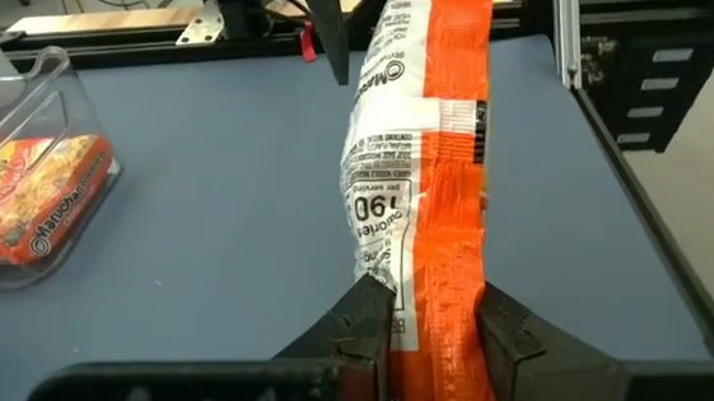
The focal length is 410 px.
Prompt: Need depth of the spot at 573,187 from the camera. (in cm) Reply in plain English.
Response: The camera is separated from the spot at 573,187 by 31.6 centimetres.

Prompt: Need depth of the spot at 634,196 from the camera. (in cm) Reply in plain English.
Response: The camera is separated from the spot at 634,196 by 30.3 centimetres.

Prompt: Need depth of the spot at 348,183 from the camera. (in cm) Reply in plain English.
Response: The camera is separated from the spot at 348,183 by 9.4 centimetres.

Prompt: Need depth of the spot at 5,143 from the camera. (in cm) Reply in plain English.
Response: The camera is separated from the spot at 5,143 by 35.6 centimetres.

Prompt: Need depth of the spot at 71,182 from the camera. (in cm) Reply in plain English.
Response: The camera is separated from the spot at 71,182 by 33.6 centimetres.

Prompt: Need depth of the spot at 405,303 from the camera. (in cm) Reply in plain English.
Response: The camera is separated from the spot at 405,303 by 8.1 centimetres.

